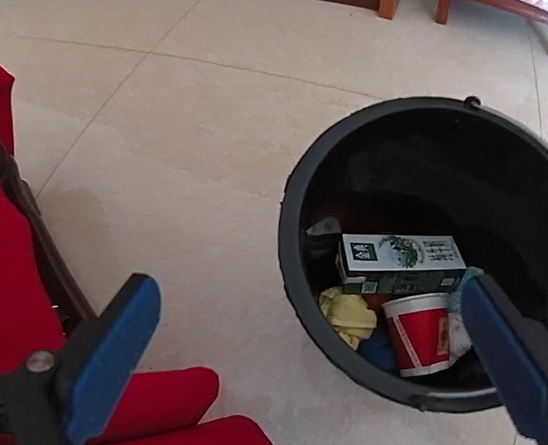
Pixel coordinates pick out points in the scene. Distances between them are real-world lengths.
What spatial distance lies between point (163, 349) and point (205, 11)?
2.354ft

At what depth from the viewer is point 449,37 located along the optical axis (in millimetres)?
699

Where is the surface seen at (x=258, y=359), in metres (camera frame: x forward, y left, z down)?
(0.458, 0.020, 0.166)

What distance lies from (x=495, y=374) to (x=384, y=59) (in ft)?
2.303

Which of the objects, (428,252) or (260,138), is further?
(260,138)

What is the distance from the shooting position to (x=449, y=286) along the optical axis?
396 millimetres

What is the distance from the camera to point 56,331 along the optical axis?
0.894 feet

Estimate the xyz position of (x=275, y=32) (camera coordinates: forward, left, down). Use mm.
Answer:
(739, 2, -383)

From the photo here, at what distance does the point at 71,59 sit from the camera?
2.542 ft

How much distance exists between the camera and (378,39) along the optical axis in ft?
2.316

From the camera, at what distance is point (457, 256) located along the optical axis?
39.3 cm

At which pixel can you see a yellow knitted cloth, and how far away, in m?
(345, 310), 0.395 m

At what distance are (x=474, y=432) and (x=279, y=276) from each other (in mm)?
319

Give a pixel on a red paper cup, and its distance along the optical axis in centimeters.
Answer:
(417, 337), 36.7 centimeters

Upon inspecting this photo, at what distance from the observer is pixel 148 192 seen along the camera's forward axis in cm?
58.4

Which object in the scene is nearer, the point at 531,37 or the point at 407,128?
the point at 407,128

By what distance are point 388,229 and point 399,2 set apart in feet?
2.054

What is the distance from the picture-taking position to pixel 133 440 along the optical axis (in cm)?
18.0

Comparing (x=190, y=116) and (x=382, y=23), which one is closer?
(x=190, y=116)
